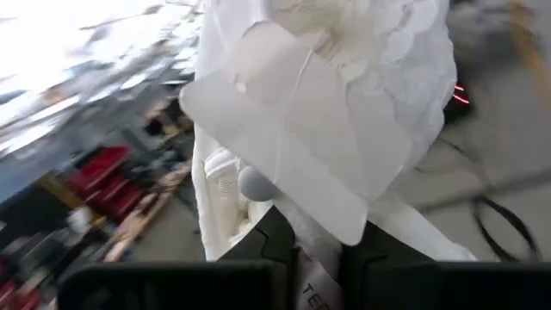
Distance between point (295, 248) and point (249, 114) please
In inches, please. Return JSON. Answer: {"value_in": 1.5}
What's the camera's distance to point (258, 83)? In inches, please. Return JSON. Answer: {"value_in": 3.1}
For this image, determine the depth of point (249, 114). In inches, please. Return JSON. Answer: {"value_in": 3.0}
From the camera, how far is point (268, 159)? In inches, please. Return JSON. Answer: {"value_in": 3.0}
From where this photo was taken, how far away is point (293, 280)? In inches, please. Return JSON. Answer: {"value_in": 2.7}
